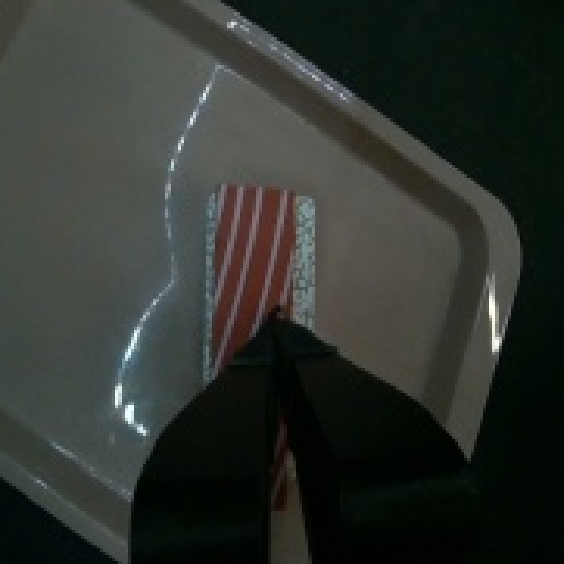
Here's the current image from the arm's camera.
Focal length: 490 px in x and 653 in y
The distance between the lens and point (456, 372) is 18.1 centimeters.
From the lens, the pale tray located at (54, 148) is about 17.9 centimeters away.
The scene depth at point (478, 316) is 18.1 centimeters.
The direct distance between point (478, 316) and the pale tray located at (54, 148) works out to 16.4 centimeters.
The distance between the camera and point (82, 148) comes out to 17.9 centimeters.
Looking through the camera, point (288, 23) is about 18.8 centimeters away.
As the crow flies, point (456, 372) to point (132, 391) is 11.9 centimeters.
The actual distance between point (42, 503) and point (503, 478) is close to 16.8 centimeters.
